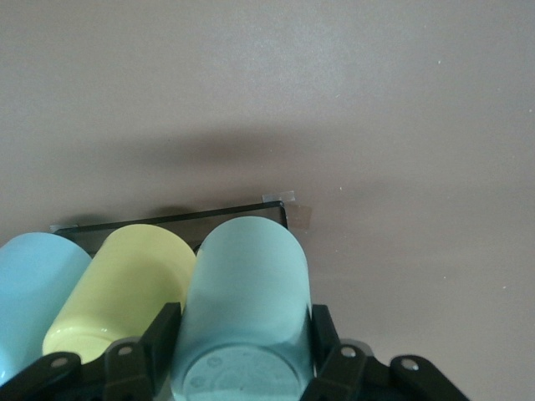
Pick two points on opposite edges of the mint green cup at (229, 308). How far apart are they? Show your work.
Actual span ~ 5.3 cm
Edges: (185, 308), (310, 308)
Span in the image = 310 - 185 = 125 px
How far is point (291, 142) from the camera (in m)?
0.289
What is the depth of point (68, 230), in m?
0.306
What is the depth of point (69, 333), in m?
0.156
